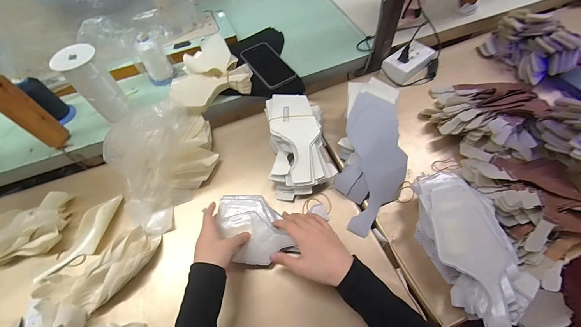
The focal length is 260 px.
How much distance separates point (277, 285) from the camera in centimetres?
44.0

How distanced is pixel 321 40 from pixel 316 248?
0.569 metres

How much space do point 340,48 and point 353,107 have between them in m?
0.254

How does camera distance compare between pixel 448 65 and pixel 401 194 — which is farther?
pixel 448 65

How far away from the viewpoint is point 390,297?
0.373 meters

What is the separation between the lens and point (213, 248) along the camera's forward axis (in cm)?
38.3

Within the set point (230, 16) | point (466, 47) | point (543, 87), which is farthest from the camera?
point (230, 16)

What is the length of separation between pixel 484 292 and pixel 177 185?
54.5 centimetres

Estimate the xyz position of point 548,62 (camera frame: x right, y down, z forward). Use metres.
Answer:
(0.601, -0.236, 0.610)

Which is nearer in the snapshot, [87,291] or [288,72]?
[87,291]

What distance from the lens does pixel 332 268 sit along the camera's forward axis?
37.6 centimetres

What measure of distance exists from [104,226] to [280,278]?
338 mm

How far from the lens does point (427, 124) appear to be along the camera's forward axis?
58.1 cm

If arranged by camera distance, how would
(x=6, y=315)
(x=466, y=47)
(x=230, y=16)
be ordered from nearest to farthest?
(x=6, y=315) → (x=466, y=47) → (x=230, y=16)

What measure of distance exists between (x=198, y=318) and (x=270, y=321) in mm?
133

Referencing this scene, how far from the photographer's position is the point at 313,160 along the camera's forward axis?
501mm

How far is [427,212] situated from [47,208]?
0.674 metres

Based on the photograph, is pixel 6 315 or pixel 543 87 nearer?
pixel 6 315

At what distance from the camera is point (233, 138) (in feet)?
1.985

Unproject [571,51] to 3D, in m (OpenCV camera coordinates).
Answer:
(0.617, -0.245, 0.577)

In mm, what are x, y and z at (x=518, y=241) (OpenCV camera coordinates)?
(359, 123, 413)

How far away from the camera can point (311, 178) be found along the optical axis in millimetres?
492

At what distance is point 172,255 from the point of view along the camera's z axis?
476mm
